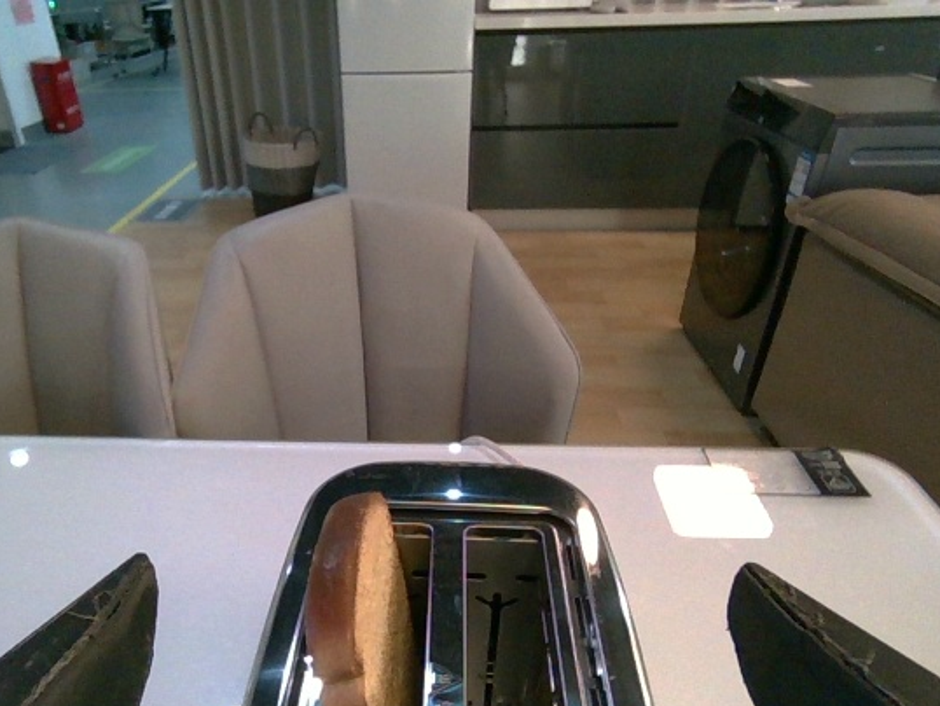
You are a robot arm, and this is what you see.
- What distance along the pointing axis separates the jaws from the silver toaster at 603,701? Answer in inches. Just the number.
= 3.9
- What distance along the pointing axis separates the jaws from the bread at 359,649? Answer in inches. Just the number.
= 3.8
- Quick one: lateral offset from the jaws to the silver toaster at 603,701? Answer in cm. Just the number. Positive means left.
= -7.5
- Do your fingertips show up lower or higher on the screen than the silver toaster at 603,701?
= higher
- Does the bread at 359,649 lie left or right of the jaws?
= left
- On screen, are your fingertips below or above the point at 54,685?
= above
